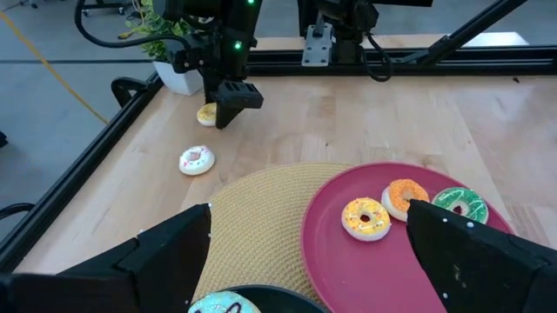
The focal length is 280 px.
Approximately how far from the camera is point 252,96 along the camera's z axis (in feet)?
1.22

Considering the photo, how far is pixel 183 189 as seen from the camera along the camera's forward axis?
0.37m

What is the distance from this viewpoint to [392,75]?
20.32 inches

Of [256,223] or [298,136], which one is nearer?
[256,223]

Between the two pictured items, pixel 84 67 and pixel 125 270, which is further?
pixel 84 67

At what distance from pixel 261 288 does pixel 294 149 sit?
20.8 cm

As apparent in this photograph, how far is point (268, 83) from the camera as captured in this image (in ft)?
1.76

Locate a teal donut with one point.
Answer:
(221,305)

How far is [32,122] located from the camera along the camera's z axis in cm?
213.7

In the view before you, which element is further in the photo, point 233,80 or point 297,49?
point 297,49

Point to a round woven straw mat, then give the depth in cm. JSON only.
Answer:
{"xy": [260, 216], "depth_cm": 32.8}

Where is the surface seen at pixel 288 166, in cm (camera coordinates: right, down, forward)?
(1.0, 0.9, 37.9)

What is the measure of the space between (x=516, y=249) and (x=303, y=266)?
0.23 metres

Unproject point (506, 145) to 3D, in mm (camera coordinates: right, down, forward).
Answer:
(302, -18, 373)

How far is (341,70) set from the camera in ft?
1.73

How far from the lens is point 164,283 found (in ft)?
0.23

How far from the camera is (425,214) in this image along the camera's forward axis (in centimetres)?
9.2

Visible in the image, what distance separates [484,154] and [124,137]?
533 mm

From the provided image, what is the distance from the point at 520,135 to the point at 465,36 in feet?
0.60

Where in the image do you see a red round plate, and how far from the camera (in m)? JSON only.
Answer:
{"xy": [338, 269], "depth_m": 0.268}
